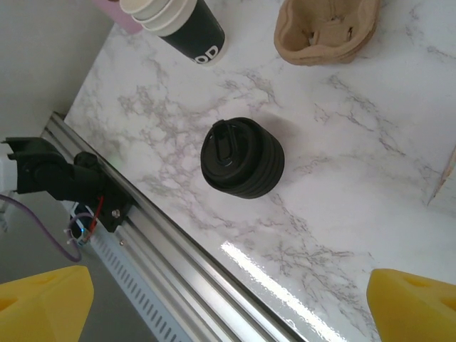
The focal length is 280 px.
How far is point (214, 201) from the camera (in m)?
0.377
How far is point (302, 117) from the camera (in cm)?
34.0
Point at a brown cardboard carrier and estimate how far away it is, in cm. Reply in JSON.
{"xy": [317, 32], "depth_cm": 33.9}
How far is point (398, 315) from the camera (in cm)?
7.8
